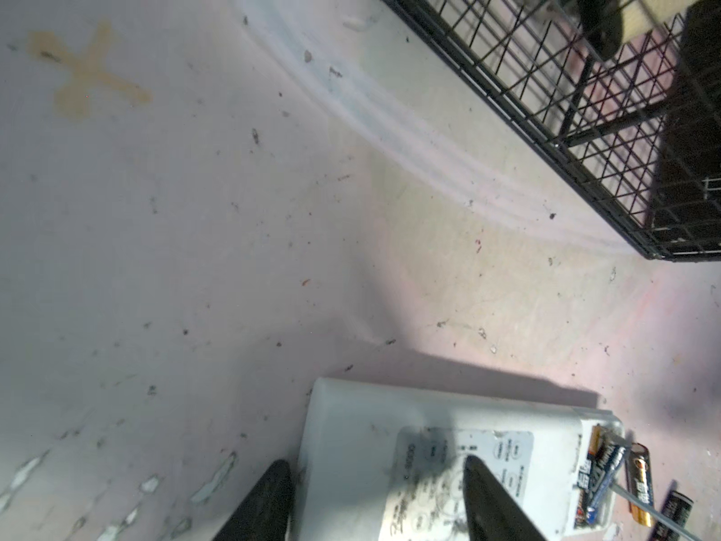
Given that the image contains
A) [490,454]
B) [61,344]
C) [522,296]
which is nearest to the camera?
[61,344]

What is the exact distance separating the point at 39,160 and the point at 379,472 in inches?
4.64

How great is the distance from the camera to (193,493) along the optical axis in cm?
8.6

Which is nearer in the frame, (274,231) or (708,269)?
(274,231)

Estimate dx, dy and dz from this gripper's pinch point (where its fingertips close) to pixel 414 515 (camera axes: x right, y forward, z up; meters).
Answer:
(0.015, 0.004, -0.018)

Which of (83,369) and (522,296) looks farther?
(522,296)

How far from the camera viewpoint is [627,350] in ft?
0.519

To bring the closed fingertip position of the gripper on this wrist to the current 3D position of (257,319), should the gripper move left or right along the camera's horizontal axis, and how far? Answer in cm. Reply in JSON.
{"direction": "left", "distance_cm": 3.5}

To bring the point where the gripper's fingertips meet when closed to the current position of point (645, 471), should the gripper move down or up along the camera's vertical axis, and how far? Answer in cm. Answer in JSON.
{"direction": "down", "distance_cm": 4.5}

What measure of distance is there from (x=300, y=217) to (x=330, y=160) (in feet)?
0.066

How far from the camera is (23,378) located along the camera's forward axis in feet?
0.247

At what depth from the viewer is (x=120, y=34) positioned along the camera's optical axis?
0.277 feet

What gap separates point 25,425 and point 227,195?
0.072 metres

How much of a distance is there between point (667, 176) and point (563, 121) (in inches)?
3.13

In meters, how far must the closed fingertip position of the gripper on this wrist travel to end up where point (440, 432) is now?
0.026

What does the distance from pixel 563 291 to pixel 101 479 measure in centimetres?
18.1

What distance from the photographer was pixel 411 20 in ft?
0.362

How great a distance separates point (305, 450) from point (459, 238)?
0.089 meters

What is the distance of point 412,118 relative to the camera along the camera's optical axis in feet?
0.370

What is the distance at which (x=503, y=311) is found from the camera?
0.417 ft

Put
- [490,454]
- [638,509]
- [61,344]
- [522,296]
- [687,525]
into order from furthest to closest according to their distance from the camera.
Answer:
[687,525]
[638,509]
[522,296]
[490,454]
[61,344]

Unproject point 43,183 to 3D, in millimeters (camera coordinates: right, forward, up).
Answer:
(-76, 78, 19)

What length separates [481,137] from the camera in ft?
0.406

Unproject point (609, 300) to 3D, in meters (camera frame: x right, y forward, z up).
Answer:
(0.132, 0.153, -0.015)

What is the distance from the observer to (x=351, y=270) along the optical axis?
0.104m

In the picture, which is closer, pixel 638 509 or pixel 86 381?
pixel 86 381

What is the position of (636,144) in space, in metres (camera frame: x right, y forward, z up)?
(0.144, 0.156, 0.061)
